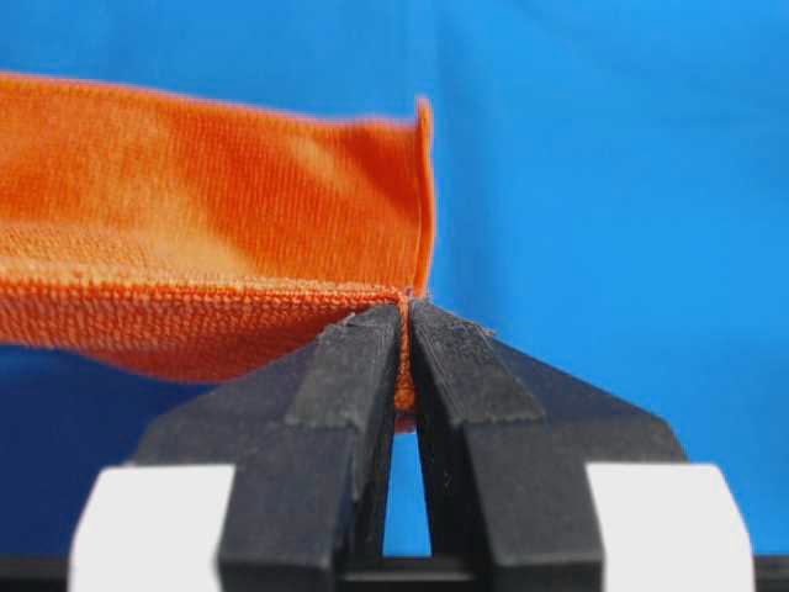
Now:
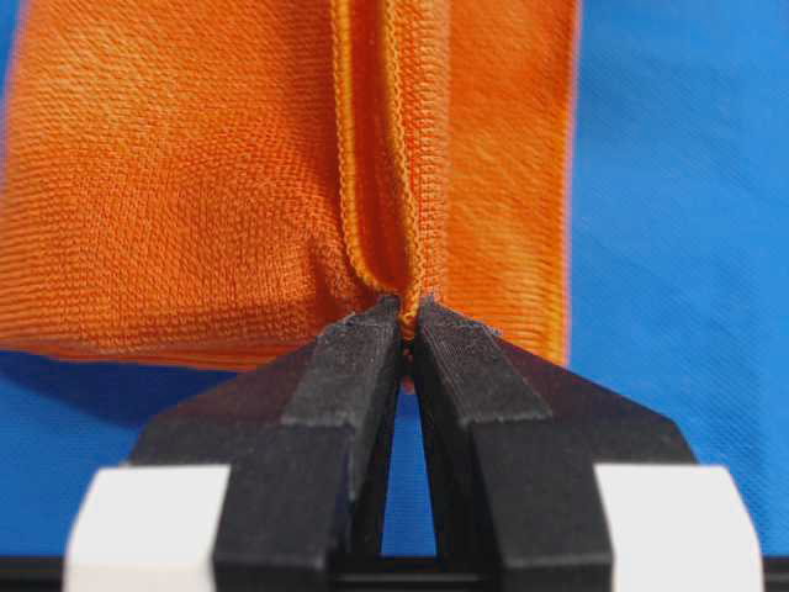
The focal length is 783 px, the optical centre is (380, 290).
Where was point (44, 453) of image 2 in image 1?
out of view
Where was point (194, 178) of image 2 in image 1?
out of view
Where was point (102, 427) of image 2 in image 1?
out of view
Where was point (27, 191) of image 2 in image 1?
out of view
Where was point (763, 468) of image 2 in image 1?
out of view
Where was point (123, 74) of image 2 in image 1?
out of view
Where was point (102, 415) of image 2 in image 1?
out of view
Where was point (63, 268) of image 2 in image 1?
out of view
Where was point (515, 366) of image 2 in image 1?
on the gripper
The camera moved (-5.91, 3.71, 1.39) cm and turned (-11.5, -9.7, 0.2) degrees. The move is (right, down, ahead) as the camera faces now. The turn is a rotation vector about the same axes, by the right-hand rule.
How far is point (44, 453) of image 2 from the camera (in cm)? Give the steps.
Same point in image 1: out of view, so can't triangulate
Estimated depth ≈ 19.0 cm
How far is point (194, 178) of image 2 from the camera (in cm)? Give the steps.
Same point in image 1: out of view, so can't triangulate
Estimated depth ≈ 17.2 cm
